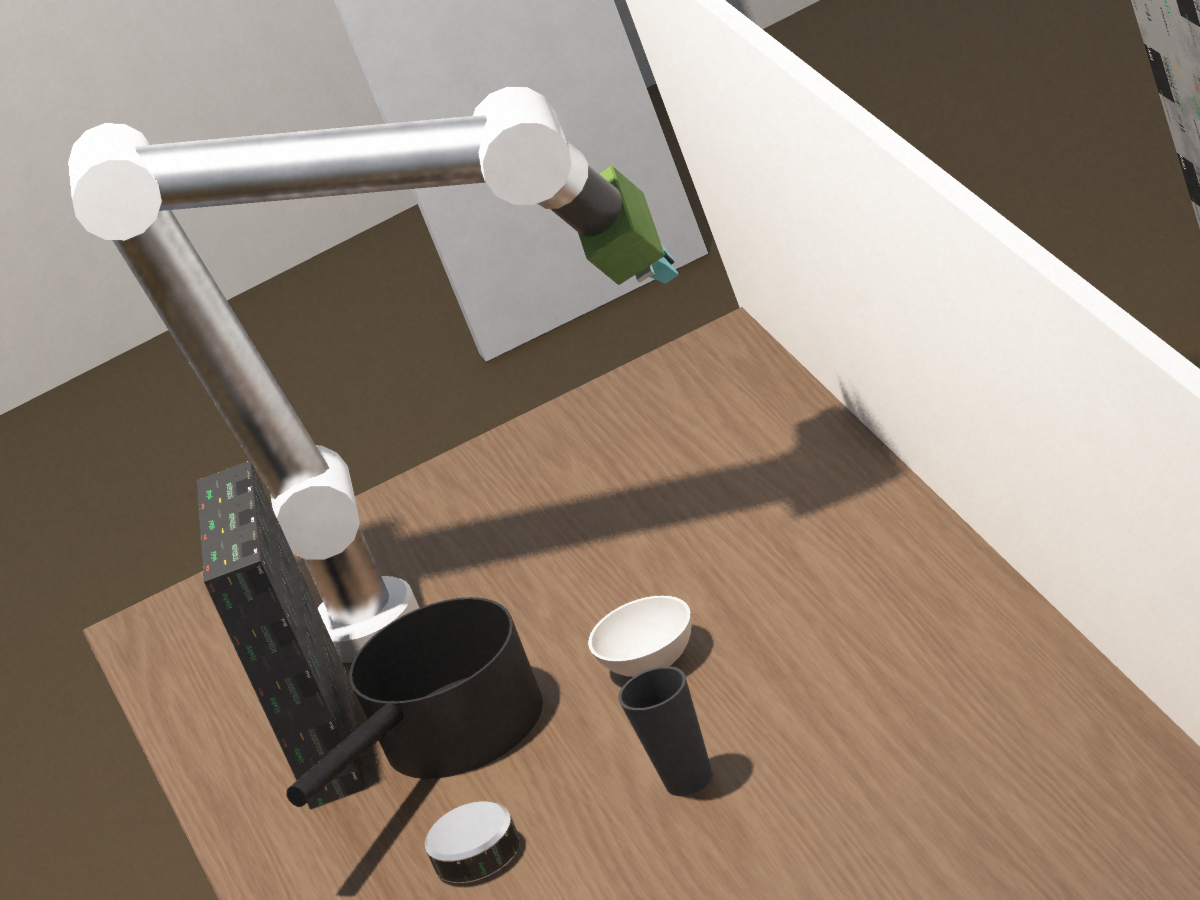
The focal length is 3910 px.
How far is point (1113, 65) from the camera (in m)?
6.053
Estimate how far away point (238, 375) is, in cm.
387.8
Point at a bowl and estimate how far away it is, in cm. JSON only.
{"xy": [642, 635], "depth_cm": 386.6}
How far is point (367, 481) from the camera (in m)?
5.728
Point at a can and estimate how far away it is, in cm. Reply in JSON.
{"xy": [472, 842], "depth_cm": 361.4}
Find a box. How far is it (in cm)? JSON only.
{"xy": [275, 625], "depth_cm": 372.1}
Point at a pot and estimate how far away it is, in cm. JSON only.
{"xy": [437, 694], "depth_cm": 373.7}
